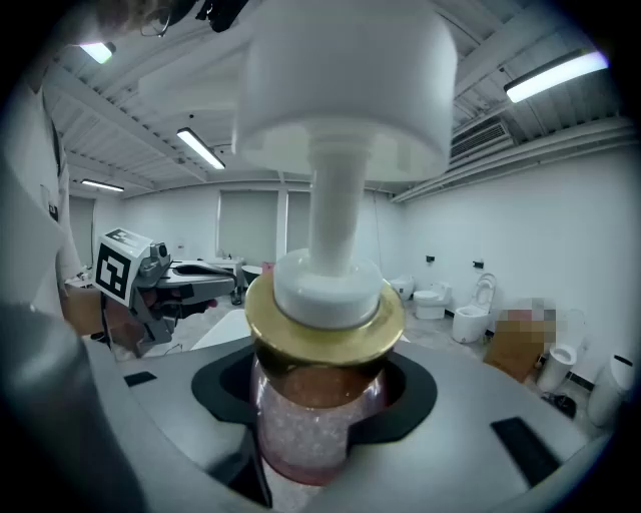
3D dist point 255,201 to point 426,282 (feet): 14.4
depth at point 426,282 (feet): 9.8
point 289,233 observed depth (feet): 11.8
